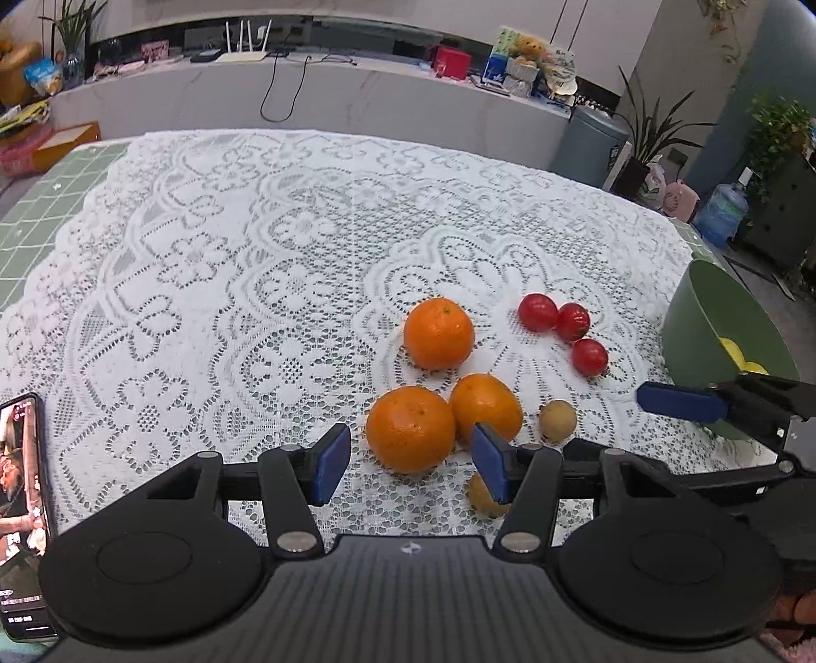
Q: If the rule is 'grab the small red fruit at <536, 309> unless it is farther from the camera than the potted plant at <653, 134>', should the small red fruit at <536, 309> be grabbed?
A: Yes
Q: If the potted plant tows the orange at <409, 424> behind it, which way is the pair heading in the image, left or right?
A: Right
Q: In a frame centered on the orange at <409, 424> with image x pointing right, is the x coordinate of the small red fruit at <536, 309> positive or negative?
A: Positive
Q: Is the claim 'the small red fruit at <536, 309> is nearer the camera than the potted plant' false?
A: No
